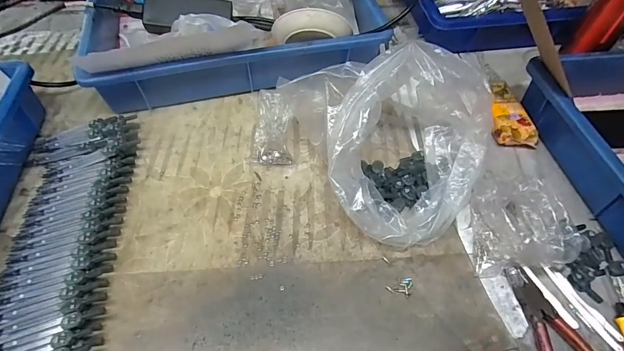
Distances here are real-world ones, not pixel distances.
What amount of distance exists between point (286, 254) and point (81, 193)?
9.95 inches

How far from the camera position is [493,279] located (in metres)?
0.38

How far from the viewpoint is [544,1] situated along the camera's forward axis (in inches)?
22.87

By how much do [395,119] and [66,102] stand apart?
481 mm

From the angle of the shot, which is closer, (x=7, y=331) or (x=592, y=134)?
(x=7, y=331)

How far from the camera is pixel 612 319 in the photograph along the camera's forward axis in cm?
35.1

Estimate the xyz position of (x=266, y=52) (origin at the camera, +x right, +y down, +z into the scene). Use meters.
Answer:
(-0.061, -0.168, 0.480)

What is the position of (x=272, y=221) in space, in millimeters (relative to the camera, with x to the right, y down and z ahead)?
(-47, 54, 413)

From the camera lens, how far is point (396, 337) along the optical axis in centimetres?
33.9

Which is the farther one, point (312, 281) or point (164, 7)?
point (164, 7)

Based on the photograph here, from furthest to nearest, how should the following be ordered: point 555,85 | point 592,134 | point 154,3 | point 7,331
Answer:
1. point 154,3
2. point 555,85
3. point 592,134
4. point 7,331

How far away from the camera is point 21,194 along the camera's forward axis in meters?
0.42

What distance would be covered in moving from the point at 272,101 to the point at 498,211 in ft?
0.93

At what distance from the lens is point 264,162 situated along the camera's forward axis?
45.9cm

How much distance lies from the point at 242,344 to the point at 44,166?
1.112 feet

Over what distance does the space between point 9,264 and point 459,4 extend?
69.7cm

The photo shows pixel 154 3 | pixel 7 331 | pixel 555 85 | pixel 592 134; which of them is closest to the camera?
pixel 7 331

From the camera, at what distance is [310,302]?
358 millimetres

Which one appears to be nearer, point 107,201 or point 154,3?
point 107,201

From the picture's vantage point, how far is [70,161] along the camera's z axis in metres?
0.44

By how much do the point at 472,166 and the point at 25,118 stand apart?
54.5cm

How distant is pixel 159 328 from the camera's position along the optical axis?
34.4 cm

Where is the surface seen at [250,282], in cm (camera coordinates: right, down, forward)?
(-6.5, 11.2, 36.9)
